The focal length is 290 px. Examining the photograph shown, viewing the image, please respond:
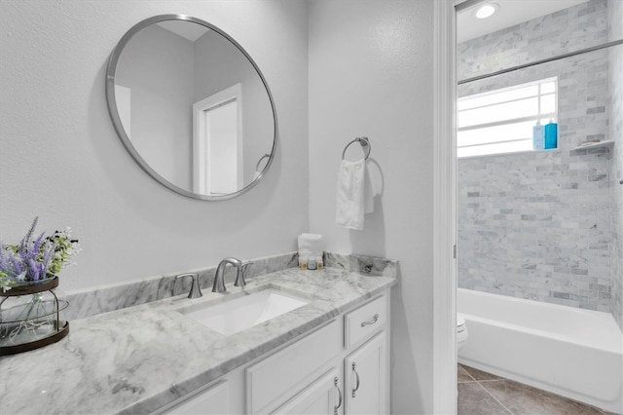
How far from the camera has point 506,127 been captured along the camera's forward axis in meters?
2.79

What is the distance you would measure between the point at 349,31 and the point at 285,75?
16.8 inches

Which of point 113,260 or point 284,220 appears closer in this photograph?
point 113,260

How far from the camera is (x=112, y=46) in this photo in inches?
40.4

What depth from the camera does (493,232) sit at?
109 inches

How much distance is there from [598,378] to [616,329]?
0.54m

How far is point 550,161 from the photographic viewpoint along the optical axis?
97.5 inches

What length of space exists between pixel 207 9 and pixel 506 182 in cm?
273

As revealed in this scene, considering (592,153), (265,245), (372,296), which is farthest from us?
(592,153)

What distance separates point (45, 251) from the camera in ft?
2.56

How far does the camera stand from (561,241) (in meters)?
2.43

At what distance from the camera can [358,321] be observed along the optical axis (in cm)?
118

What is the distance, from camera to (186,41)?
1227 mm

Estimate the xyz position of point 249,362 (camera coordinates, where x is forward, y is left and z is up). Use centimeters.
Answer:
(78, 17, -41)

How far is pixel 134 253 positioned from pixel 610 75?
129 inches

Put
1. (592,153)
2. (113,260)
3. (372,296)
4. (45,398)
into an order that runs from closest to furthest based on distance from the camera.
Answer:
(45,398) < (113,260) < (372,296) < (592,153)

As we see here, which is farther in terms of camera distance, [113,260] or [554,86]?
[554,86]

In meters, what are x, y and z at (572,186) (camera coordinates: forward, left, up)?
(2.38, -2.12, 0.17)

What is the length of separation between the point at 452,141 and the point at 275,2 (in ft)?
3.97

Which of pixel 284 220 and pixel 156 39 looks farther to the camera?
pixel 284 220

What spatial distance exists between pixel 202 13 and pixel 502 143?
2770 millimetres

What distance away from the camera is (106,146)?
3.32ft

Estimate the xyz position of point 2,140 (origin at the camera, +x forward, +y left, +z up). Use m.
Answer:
(0.82, 0.87, 0.19)
